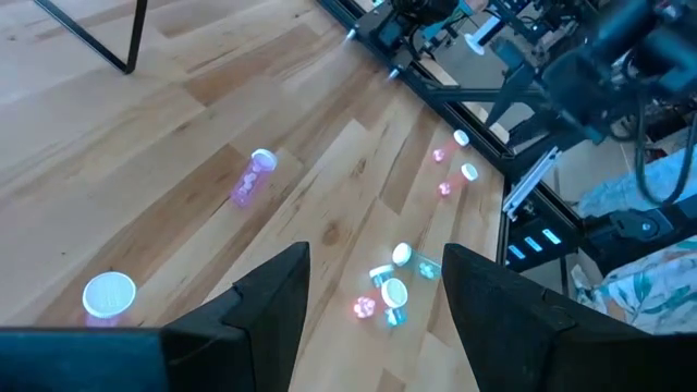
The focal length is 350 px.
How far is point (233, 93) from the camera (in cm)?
42.4
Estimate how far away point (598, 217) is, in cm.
77.1
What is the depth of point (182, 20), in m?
0.44
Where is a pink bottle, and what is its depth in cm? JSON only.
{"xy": [265, 161], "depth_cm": 37.8}
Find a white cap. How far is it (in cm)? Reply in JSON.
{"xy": [110, 289], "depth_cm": 20.8}
